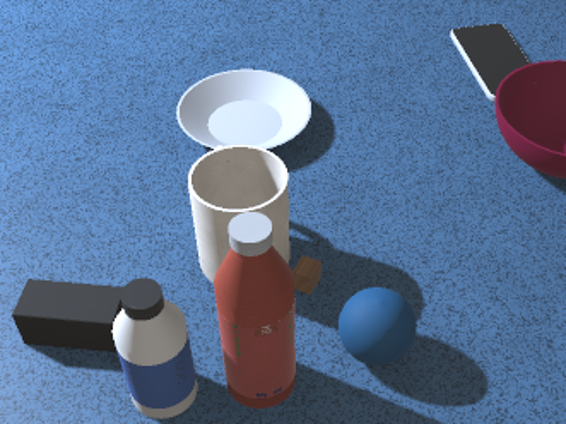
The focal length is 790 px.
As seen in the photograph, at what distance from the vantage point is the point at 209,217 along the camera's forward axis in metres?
0.69

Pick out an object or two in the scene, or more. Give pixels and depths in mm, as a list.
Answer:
- box [67,315]: 672 mm

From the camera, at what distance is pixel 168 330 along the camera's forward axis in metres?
0.59

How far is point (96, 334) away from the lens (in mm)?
678

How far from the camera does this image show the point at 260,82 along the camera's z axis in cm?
95.2

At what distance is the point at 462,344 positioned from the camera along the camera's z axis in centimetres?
69.2
